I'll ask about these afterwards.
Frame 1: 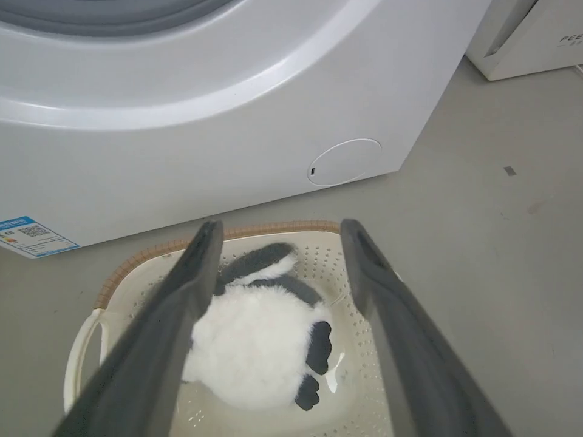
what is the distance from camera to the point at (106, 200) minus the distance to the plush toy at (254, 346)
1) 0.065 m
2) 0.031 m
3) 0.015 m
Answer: 1)
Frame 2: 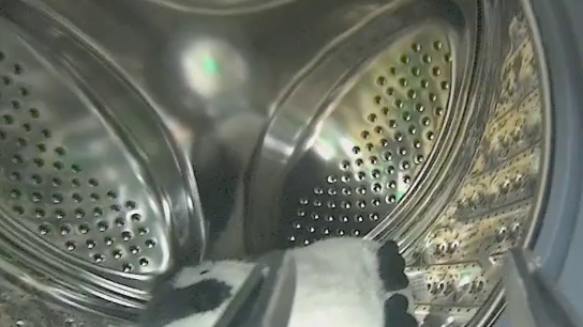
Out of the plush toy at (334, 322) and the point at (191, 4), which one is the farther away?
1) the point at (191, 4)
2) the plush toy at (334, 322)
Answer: 1)
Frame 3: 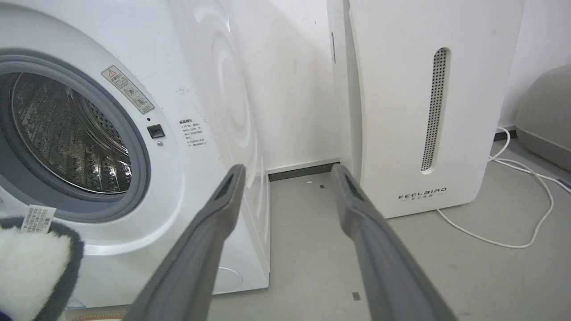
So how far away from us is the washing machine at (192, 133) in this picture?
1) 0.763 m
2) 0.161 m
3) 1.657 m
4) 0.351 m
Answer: 4)
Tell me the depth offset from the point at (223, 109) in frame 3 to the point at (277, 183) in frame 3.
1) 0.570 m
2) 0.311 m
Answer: 1)
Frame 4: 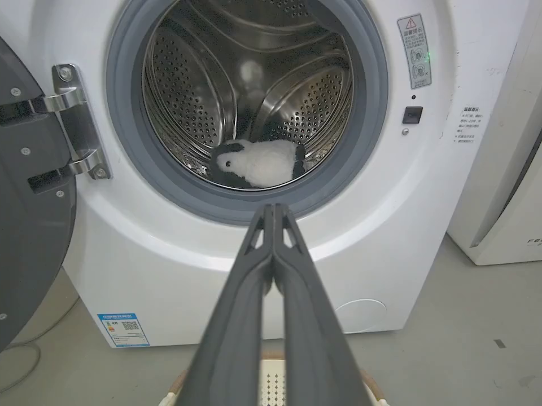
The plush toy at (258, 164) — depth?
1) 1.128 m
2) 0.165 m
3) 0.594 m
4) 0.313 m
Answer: 3)
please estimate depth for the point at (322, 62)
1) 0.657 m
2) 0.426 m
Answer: 1)
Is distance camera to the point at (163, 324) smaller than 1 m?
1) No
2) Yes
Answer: 2)
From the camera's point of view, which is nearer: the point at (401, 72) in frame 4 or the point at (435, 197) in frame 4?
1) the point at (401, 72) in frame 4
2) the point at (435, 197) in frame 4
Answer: 1)
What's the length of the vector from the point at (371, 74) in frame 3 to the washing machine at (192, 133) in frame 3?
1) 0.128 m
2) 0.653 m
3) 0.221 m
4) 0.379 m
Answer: 4)
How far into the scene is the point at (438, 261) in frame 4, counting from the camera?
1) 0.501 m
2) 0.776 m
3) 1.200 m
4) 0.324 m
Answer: 2)
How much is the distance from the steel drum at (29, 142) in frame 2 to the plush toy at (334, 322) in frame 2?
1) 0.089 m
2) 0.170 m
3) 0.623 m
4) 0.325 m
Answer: 4)
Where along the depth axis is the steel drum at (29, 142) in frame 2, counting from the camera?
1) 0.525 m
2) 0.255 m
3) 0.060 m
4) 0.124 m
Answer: 1)
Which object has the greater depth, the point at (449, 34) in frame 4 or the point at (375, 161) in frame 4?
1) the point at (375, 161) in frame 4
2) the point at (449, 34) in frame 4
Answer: 1)
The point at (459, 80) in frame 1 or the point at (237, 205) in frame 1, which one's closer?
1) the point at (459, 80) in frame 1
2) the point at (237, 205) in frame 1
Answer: 2)
